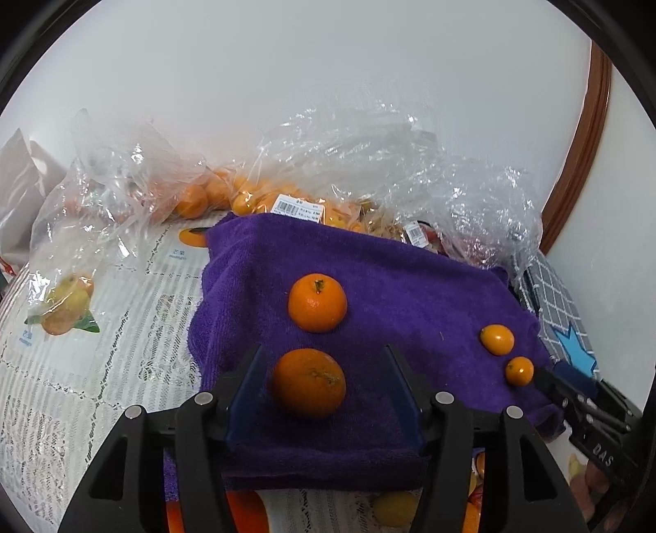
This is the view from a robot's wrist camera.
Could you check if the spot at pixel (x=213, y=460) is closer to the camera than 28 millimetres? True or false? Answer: False
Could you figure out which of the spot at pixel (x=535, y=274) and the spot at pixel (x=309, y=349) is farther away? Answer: The spot at pixel (x=535, y=274)
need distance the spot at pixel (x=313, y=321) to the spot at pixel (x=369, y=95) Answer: 325 millimetres
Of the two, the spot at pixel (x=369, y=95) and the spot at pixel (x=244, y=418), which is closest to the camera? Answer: The spot at pixel (x=244, y=418)
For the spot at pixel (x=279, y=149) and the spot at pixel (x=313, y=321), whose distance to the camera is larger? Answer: The spot at pixel (x=279, y=149)
